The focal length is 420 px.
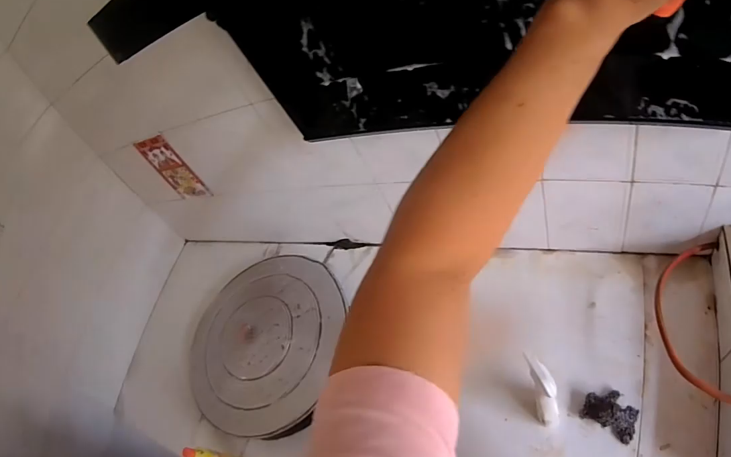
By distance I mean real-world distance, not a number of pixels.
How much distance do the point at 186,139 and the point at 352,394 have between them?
3.656 ft

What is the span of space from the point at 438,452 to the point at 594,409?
0.72 metres

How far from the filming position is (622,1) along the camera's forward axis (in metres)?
0.20

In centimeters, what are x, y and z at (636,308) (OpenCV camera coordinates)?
(65.0, 18.6, 83.2)

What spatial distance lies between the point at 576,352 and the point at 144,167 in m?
1.43

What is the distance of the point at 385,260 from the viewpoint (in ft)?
0.83

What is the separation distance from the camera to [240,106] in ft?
3.06

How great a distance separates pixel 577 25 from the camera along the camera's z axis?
0.701ft

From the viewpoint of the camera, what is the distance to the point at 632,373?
0.73 meters

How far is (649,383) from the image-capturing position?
69.6 centimetres

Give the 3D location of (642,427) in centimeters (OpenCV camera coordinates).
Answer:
(57.6, 41.6, 65.2)

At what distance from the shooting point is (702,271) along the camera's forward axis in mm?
768

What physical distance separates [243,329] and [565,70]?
1.03 metres

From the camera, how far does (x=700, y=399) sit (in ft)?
2.03

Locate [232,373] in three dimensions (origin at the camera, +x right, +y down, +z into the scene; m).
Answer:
(-0.371, 0.387, 1.046)

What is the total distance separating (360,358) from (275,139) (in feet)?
2.88

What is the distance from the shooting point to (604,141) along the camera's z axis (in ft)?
2.25
